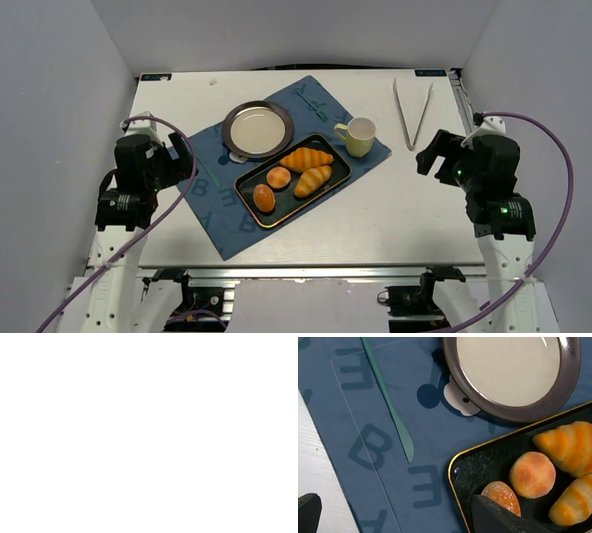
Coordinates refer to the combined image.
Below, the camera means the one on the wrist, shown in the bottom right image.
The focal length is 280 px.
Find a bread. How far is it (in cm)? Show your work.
Position in the image: (502, 497)
Edges: (487, 485), (519, 503)
Size in pixels = √((519 - 487)² + (503 - 485)²) = 37 px
Actual size ≈ 4.7 cm
Distance from the camera = focal length × actual size / size in pixels = 280 × 4.7 / 37 = 35.6 cm
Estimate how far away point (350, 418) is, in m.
0.365
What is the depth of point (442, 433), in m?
0.389
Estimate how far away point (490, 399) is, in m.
0.401
